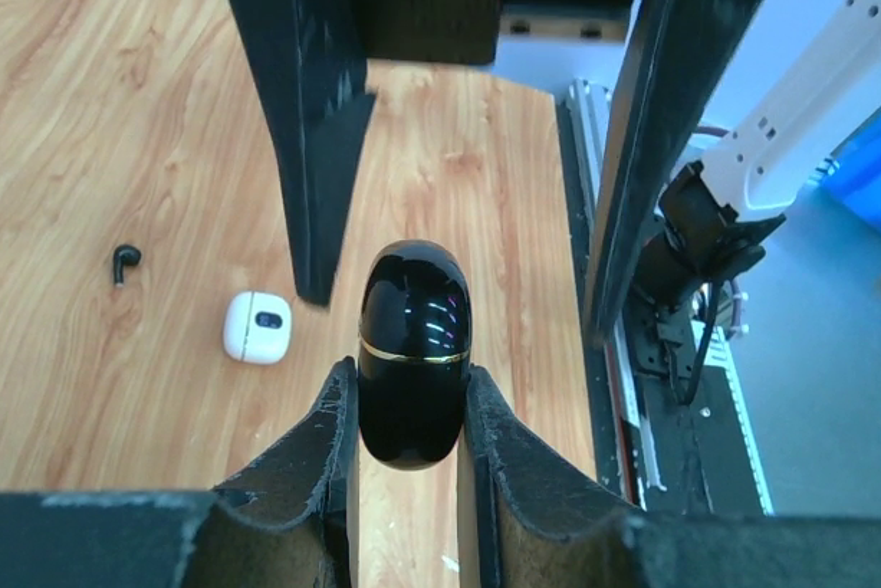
The width of the white charging case is 1.8 inches.
In camera coordinates, the white charging case has a depth of 17.1 inches.
